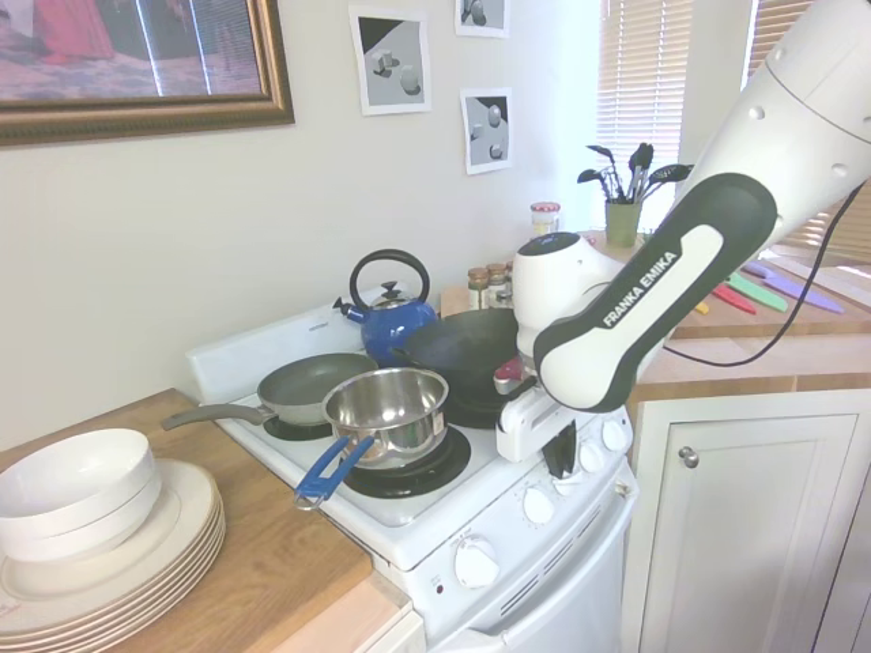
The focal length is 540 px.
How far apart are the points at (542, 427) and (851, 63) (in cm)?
45.2
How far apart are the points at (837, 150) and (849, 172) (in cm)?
2.1
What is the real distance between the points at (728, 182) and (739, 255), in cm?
5.1
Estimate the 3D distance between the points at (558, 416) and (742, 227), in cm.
35.7
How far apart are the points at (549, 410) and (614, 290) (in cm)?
25.5
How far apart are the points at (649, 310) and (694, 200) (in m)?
0.090
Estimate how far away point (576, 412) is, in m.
0.697
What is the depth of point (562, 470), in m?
0.733
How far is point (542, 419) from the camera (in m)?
0.650
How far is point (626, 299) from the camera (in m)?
0.433
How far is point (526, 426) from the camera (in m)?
0.628
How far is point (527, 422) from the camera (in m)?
0.627
